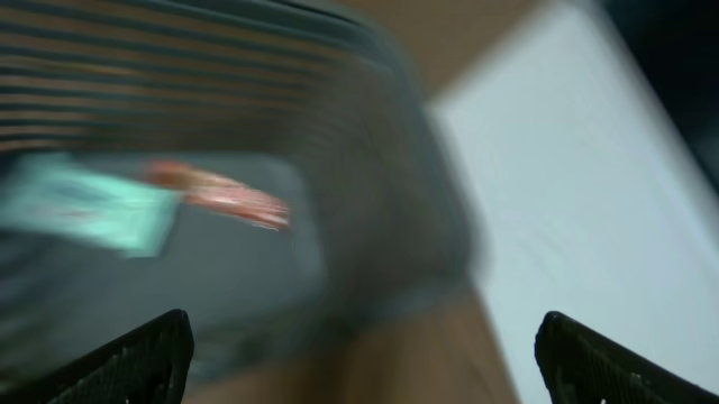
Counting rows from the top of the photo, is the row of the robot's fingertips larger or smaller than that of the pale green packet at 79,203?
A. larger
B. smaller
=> A
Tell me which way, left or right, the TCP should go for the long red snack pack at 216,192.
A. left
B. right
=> A
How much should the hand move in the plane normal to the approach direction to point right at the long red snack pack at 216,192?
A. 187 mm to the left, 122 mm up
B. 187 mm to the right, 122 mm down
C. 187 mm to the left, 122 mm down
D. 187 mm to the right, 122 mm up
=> C
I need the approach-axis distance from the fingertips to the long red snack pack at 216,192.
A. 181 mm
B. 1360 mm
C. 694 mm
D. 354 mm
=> D
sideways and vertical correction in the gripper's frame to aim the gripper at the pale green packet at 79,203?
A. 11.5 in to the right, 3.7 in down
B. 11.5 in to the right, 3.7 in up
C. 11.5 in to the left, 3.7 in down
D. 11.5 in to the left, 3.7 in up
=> C
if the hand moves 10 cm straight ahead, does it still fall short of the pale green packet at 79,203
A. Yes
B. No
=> A
